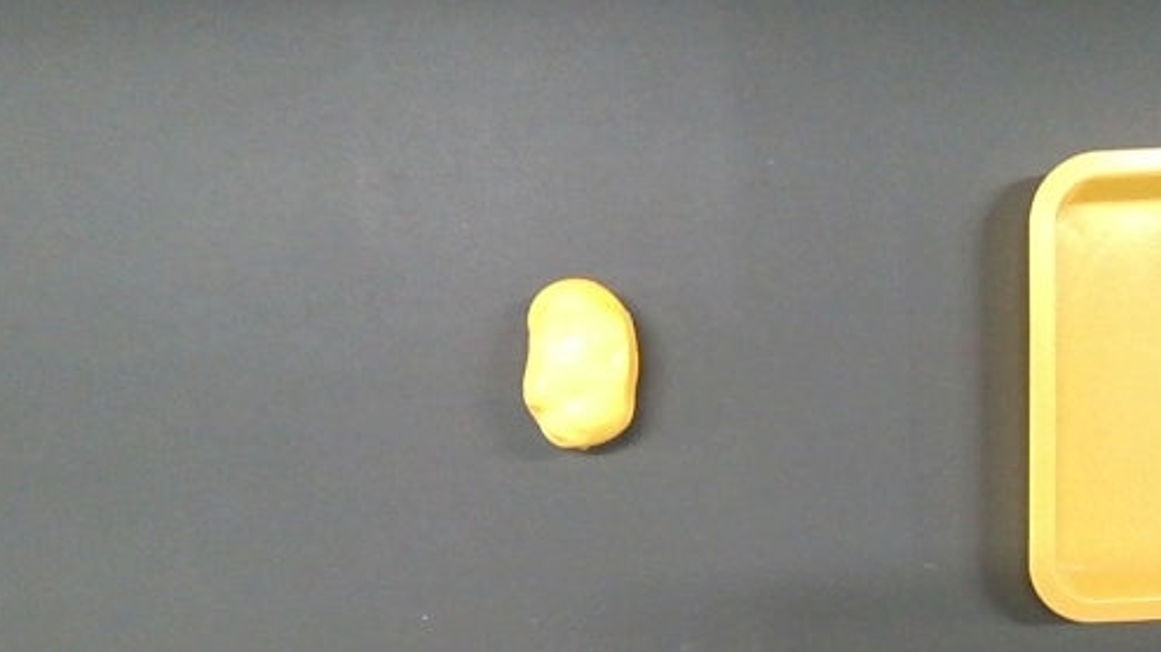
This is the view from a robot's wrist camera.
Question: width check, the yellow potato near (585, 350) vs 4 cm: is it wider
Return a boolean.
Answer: true

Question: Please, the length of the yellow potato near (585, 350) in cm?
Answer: about 9.4 cm

